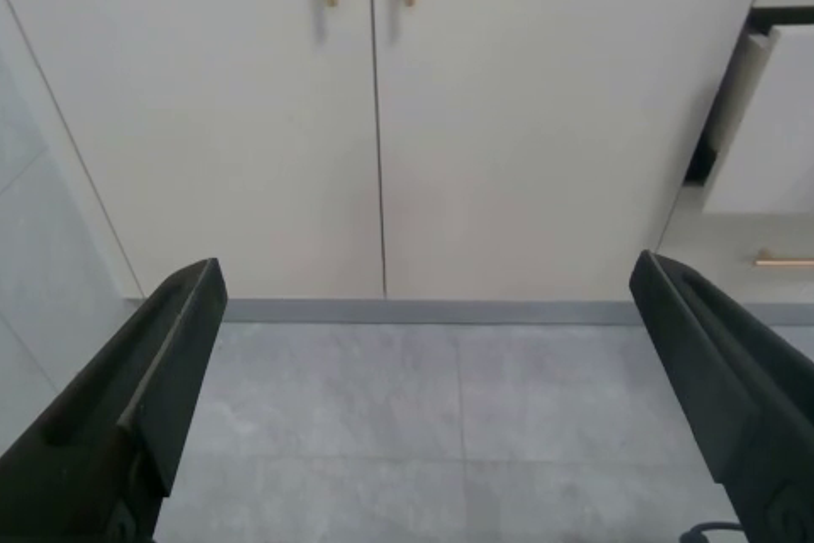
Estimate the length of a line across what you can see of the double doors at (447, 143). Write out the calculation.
Physical span ≈ 79.3 cm
Edge pixels: (75, 143), (692, 143)
Apparent span = 692 - 75 = 617 px
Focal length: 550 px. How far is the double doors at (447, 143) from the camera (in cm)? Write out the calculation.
Distance = focal length · physical span / apparent span = 550 · 79.3 / 617 = 70.7 cm
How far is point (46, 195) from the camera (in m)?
0.710
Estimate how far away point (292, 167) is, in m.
0.725
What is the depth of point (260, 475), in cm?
79.4
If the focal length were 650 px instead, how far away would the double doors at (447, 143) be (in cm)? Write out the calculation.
Distance = focal length · physical span / apparent span = 650 · 79.3 / 617 = 83.5 cm
